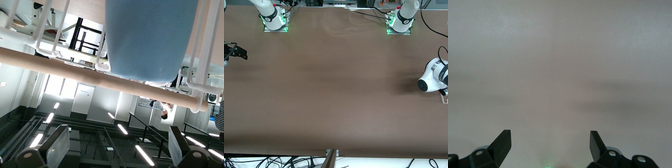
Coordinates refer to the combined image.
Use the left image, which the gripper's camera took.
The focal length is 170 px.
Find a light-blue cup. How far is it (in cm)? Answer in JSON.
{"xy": [153, 19], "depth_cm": 13.1}
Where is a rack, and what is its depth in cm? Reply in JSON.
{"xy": [208, 36], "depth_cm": 21.4}
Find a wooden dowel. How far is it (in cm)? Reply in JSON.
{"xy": [54, 67], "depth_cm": 15.1}
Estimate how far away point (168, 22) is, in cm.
13.3
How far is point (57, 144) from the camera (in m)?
0.127
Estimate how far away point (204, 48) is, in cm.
21.7
